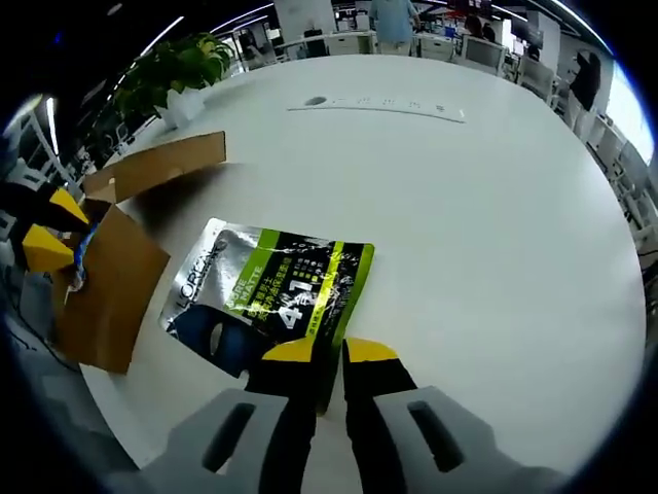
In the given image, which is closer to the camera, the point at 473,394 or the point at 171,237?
the point at 473,394

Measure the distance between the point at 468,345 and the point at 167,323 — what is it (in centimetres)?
23.6

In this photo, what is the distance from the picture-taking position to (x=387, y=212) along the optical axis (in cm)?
17.2

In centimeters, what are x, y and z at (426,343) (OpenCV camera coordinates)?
(6.0, 6.3, 11.6)

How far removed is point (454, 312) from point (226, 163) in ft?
1.002

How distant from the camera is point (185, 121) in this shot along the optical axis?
0.462 meters

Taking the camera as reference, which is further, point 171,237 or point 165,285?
point 171,237

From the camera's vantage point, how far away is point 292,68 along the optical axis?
56.4 cm

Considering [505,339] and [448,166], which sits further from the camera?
[448,166]

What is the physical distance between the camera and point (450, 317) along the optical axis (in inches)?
4.76

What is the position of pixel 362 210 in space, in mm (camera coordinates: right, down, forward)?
(27, -27, 177)

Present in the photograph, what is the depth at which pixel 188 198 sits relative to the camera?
0.234 meters

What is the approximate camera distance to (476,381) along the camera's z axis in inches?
3.70

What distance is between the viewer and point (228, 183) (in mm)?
231

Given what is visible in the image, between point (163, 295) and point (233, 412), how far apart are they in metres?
0.178

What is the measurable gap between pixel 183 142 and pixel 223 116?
0.996 ft

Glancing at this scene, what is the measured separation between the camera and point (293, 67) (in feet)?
1.877

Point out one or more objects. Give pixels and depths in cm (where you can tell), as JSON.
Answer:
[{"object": "round white table", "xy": [483, 206], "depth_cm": 16.0}, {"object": "box", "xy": [113, 277]}, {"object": "potted plant", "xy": [180, 68]}]
